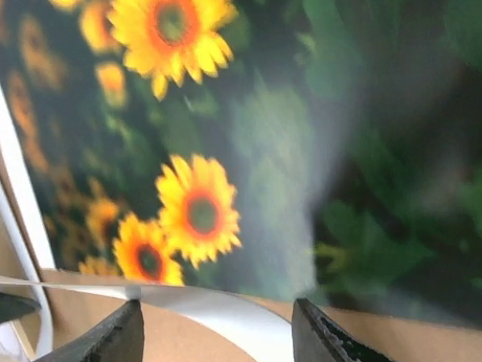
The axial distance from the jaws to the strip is 2.1 centimetres.
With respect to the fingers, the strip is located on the right.
